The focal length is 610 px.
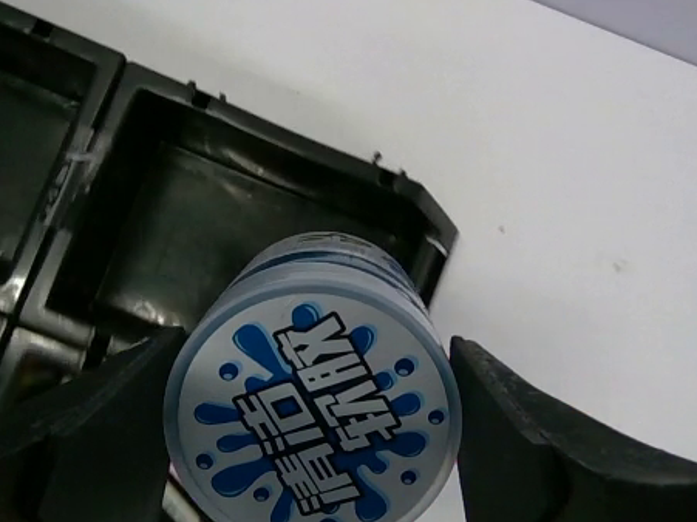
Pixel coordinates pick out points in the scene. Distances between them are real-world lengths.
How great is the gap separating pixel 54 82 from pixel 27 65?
0.57 inches

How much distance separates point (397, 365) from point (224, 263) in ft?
0.72

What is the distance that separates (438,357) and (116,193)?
20.7 cm

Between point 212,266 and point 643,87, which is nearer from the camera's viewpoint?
point 212,266

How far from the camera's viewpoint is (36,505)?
0.07 metres

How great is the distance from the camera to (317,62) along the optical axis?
1.163 ft

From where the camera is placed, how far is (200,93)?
258mm

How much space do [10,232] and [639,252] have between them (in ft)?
1.19

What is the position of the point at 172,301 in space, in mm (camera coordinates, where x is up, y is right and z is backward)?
(-22, -94, -321)

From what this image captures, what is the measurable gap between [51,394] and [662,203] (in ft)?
1.27

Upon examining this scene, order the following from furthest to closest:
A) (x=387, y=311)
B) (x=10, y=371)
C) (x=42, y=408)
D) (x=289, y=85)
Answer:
(x=289, y=85) → (x=10, y=371) → (x=387, y=311) → (x=42, y=408)

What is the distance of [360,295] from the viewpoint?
119mm

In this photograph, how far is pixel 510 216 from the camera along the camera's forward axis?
1.208 ft

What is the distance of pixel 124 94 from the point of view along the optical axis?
0.25 m

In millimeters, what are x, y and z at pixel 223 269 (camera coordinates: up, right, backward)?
(-5, -68, -328)

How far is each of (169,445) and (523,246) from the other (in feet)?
0.94

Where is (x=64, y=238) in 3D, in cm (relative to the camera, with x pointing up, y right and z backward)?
(0.9, -11.5, -24.3)

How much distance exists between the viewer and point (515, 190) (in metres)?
0.37

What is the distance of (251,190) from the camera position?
334mm

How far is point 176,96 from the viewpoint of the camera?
10.02 inches

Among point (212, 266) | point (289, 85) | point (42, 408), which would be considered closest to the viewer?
point (42, 408)

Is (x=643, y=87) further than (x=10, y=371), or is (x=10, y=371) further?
(x=643, y=87)

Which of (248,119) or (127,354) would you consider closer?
(127,354)
